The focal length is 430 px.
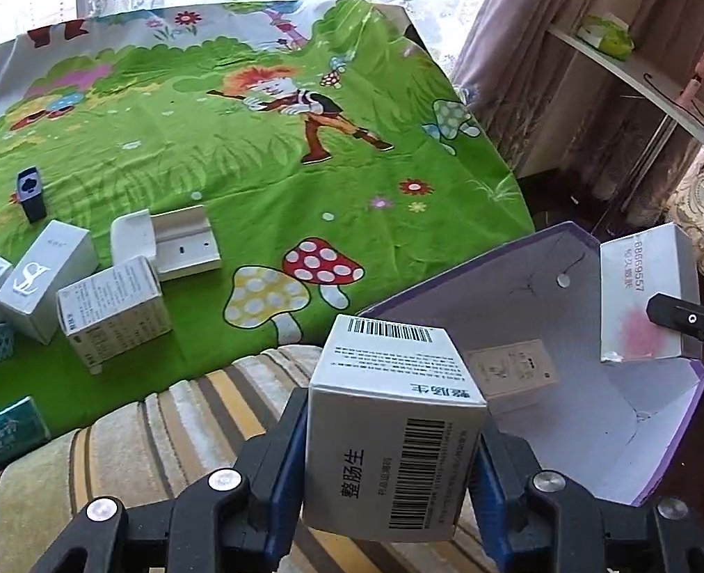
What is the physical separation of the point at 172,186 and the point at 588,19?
3.547 feet

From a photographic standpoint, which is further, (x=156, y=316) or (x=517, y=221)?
(x=517, y=221)

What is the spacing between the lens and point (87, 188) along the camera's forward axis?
0.348m

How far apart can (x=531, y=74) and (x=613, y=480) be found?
1.031 metres

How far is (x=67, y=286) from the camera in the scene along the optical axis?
0.260 meters

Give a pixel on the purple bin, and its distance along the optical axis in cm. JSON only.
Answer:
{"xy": [664, 432], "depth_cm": 32.2}

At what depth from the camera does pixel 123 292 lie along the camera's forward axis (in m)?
0.242

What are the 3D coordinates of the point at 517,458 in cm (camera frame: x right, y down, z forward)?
(3.6, 3.8, 8.4)

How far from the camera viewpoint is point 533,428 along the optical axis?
39.0cm

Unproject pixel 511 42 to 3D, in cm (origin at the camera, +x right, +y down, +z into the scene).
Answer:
(38.1, -60.0, 87.8)

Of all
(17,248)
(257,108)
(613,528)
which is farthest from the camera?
(257,108)

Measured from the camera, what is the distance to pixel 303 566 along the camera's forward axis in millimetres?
127

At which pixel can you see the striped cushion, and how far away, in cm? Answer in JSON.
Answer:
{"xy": [44, 502], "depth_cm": 14.0}

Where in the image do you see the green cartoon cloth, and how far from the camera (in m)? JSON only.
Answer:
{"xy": [225, 154], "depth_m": 0.408}

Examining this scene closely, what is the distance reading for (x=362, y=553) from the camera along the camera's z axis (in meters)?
0.133

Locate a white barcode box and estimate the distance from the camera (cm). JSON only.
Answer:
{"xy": [392, 432], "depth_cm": 8.6}

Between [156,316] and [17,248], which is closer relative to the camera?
[156,316]

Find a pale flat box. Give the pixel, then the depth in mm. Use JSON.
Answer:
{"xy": [514, 366], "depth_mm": 373}

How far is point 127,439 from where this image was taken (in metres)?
0.180

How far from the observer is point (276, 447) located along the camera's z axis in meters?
0.089

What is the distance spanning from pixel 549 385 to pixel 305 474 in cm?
35.0

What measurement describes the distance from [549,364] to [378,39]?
1.530ft
